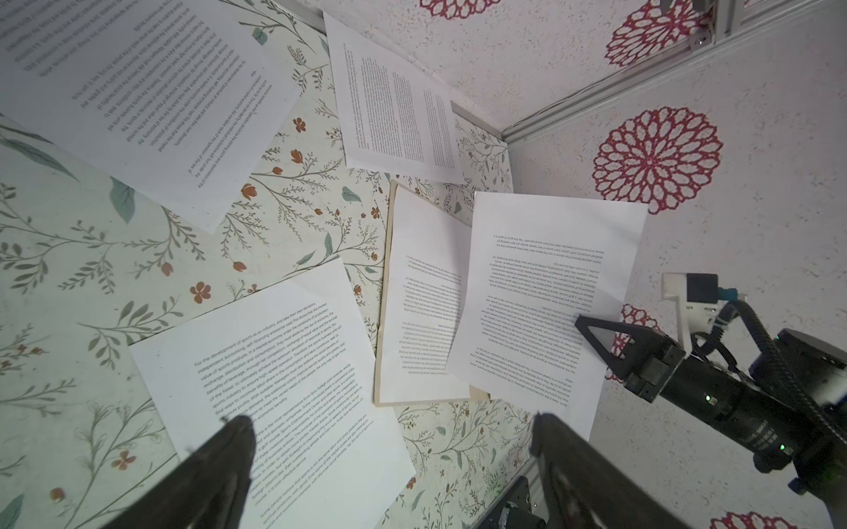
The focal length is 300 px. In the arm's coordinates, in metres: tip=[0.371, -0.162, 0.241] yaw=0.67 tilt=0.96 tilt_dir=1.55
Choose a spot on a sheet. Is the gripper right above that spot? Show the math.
Sheet: at (145, 83)
Going straight down, the gripper lands at: (215, 370)
Error right in the image ≈ -0.079 m
Error up in the image ≈ 0.230 m
Image right, in the arm's axes = (cos(yaw), sin(yaw)) = (cos(0.67), sin(0.67)) = (0.784, 0.621)
Image up, in the arm's axes = (-sin(yaw), cos(yaw)) = (-0.621, 0.784)
Move = error right × image right + error up × image up = -0.079 × (0.784, 0.621) + 0.230 × (-0.621, 0.784) = (-0.205, 0.131) m
Target = tip + move = (0.371, -0.162) + (-0.205, 0.131) = (0.166, -0.031) m
Length of the move = √((-0.205)² + 0.131²) = 0.243 m
Lined up (within 0.02 m)? 0.243 ≥ 0.02, so no
